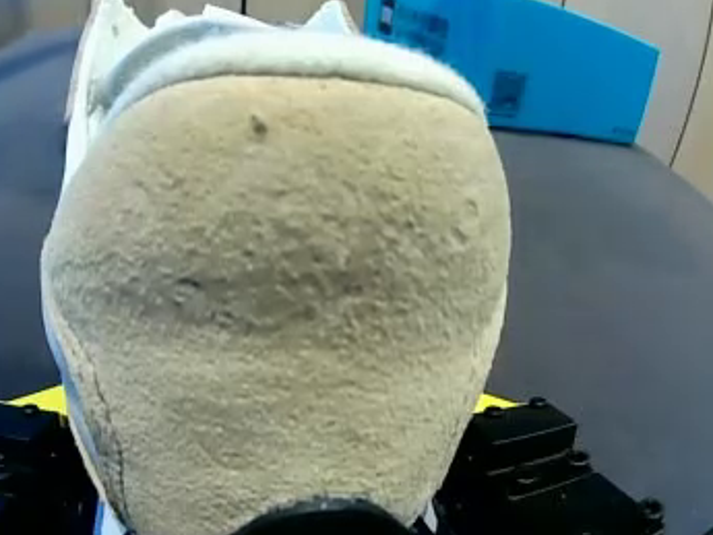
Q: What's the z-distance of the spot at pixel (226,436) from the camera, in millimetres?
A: approximately 54 millimetres
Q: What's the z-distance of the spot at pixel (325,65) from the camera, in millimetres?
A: approximately 52 millimetres
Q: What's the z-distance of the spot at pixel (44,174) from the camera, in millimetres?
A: approximately 220 millimetres
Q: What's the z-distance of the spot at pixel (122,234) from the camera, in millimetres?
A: approximately 49 millimetres
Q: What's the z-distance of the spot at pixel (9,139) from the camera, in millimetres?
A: approximately 248 millimetres
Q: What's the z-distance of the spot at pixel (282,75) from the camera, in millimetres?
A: approximately 51 millimetres
